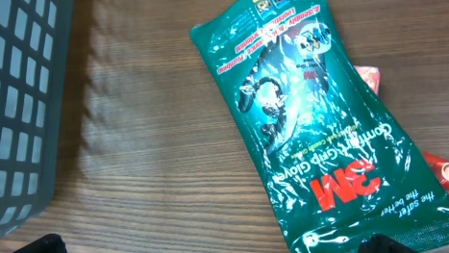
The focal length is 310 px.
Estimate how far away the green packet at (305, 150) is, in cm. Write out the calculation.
True size ~ 12.5 cm
Opposite edges: (262, 178), (380, 104)
Apparent size = sqrt((380 - 262)**2 + (178 - 104)**2) = 139 px
Depth = focal length * true size / apparent size = 310 * 12.5 / 139 = 27.9 cm
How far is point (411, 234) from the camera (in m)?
0.254
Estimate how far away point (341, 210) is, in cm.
27.6
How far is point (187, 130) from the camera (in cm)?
34.5
